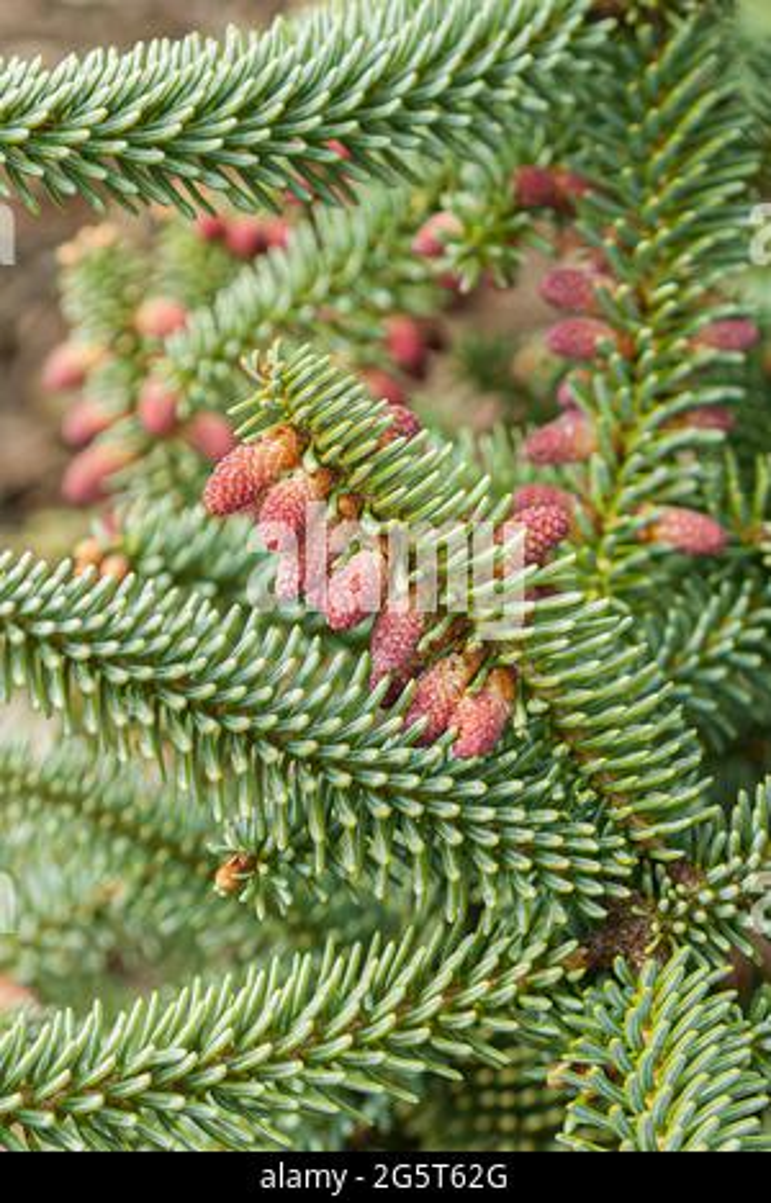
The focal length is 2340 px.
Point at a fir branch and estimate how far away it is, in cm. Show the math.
Location: (538, 643)
Opposite edges: (276, 350), (702, 818)
Apparent span = √((702 - 276)² + (818 - 350)²) = 633 px
Physical span ≈ 8.5 cm
Distance = focal length × physical span / apparent span = 2340 × 8.5 / 633 = 31.4 cm
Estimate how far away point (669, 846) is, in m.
0.33
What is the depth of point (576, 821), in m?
0.32
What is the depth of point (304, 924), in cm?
39.6
